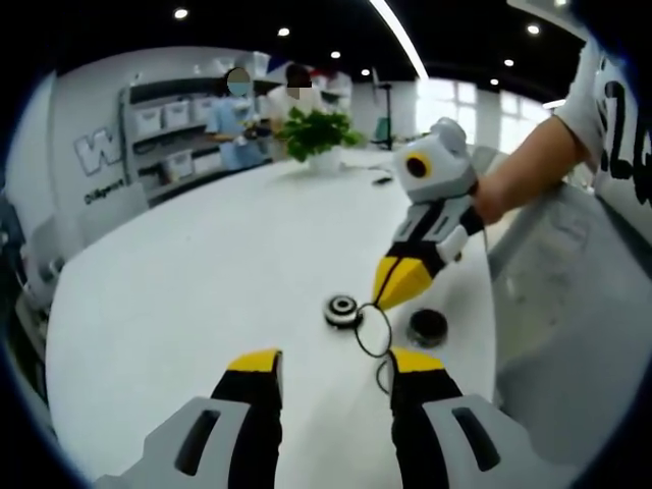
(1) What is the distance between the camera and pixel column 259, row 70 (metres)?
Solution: 1.94m
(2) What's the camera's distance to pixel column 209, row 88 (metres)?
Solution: 1.71m
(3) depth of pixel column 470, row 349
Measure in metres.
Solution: 0.18m
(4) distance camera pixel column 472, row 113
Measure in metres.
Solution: 3.25m
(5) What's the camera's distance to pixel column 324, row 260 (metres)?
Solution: 0.33m
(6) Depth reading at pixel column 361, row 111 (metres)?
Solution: 4.23m
